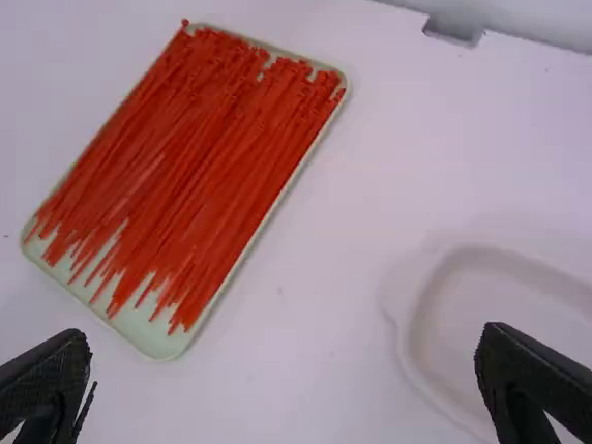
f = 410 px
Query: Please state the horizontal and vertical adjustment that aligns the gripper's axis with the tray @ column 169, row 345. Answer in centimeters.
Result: The sideways and vertical offset from the gripper's axis to the tray @ column 169, row 345 is 11.3 cm to the left and 23.0 cm down.
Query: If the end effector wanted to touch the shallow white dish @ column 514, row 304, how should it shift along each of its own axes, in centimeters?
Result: Move 20.0 cm to the right, 16.1 cm down and 20.5 cm forward.
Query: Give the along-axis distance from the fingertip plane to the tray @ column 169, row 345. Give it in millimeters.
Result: About 226 mm along the axis.
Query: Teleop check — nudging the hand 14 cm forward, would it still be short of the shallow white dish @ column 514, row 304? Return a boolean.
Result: true
